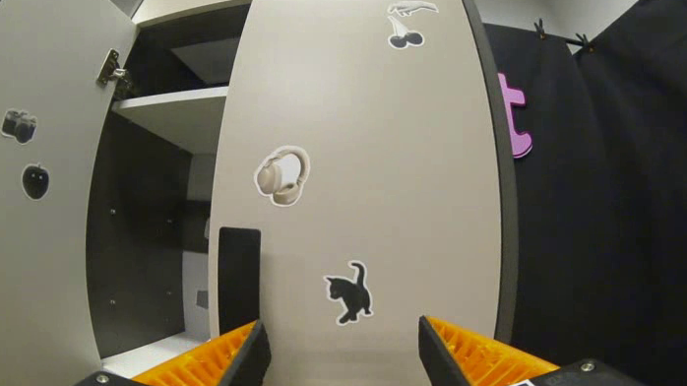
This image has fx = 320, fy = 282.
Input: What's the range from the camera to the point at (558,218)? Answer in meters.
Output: Looks like 0.675m.
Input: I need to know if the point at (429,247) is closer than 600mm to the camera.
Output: Yes
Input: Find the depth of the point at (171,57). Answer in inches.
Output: The point at (171,57) sits about 18.7in away.
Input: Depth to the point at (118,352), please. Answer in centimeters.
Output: About 36.4cm.
